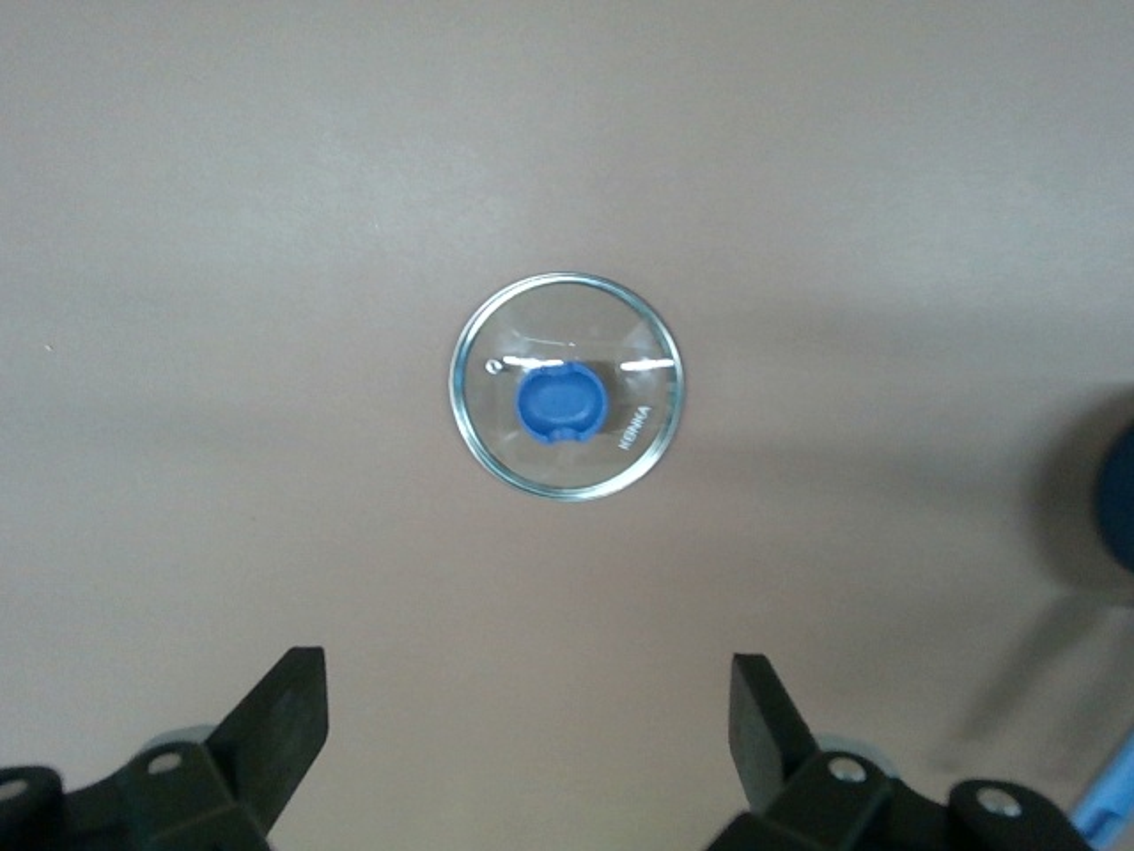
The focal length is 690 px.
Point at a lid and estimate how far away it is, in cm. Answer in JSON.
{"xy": [564, 380], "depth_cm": 46.5}
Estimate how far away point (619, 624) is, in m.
0.56
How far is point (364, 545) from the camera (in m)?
0.56
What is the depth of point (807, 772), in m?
0.11
